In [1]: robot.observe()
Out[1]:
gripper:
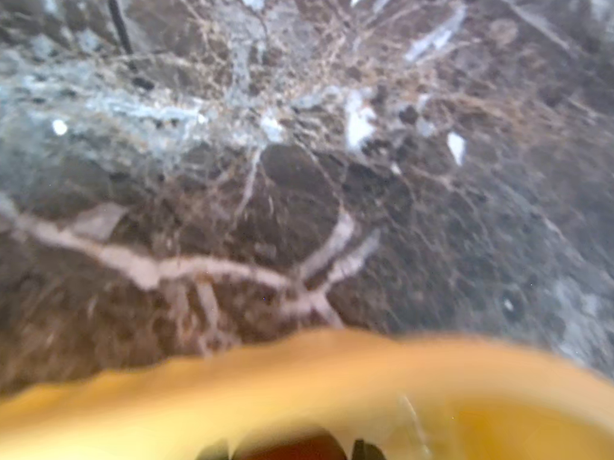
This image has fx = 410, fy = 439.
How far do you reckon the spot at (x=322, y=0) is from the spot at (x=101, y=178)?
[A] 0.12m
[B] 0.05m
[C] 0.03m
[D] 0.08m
D
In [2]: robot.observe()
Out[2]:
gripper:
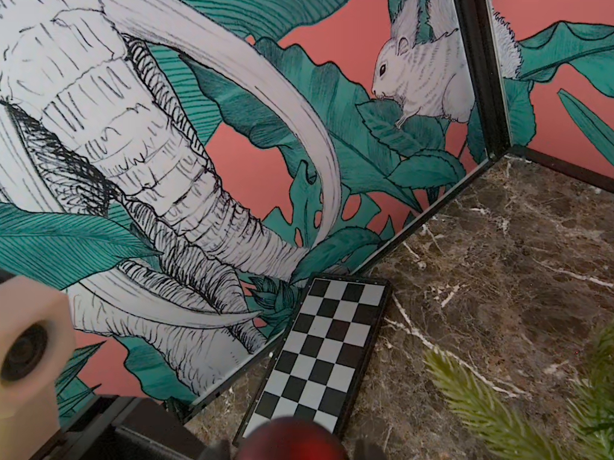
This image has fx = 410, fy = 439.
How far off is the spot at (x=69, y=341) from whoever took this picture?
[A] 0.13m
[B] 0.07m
A
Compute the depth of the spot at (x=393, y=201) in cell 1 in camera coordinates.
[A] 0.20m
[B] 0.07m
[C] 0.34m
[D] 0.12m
D
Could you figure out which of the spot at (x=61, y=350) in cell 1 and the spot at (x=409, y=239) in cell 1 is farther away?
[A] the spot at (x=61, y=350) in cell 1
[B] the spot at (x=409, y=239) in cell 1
B
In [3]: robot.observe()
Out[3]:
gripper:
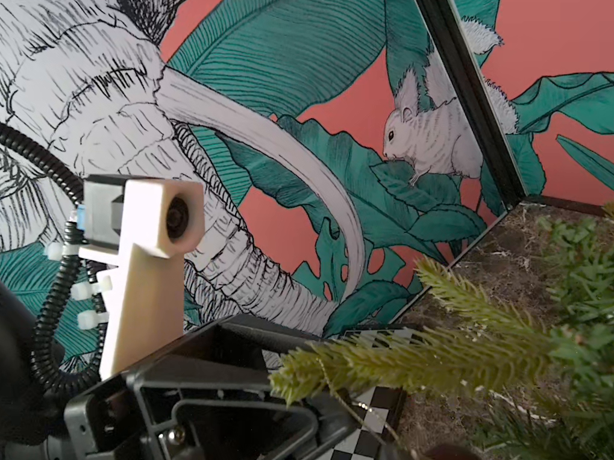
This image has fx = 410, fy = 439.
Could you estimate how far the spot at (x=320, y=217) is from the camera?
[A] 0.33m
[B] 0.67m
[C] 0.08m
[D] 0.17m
B
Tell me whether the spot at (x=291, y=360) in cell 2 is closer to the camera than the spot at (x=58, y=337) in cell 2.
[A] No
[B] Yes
A
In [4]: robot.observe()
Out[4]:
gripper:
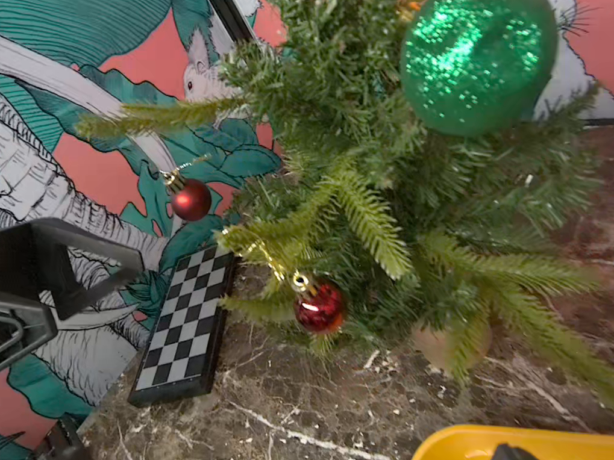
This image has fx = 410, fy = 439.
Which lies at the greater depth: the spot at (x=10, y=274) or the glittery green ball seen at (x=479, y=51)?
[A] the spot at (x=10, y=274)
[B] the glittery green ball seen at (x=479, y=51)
A
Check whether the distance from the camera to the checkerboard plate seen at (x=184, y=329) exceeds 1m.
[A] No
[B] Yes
A
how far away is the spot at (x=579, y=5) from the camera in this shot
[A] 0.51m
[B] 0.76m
A
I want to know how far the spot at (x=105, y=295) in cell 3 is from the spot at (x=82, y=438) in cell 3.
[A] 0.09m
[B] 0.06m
B
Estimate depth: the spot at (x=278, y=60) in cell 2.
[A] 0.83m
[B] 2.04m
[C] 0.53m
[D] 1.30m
C
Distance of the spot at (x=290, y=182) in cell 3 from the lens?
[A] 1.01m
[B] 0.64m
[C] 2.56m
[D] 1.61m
B
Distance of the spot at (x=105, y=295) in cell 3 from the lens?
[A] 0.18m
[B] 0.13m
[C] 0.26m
A
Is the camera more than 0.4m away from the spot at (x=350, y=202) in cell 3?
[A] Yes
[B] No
A
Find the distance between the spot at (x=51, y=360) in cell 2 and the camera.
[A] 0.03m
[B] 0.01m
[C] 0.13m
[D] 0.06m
C
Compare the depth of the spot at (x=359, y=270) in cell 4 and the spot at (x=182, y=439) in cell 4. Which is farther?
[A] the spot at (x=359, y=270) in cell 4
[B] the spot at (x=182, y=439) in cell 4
B
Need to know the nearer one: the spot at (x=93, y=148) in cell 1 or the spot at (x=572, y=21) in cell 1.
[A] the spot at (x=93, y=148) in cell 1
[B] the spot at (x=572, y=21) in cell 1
A
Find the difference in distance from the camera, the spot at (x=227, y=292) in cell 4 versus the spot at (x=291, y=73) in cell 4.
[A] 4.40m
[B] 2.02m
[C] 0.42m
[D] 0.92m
C
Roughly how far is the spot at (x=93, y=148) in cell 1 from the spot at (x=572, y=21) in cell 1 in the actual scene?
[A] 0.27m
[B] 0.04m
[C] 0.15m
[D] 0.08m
C
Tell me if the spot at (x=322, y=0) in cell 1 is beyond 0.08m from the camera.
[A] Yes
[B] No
A
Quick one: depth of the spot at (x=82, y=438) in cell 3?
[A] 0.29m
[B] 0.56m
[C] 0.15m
C
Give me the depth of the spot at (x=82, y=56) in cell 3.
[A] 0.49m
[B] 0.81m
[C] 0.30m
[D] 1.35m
A
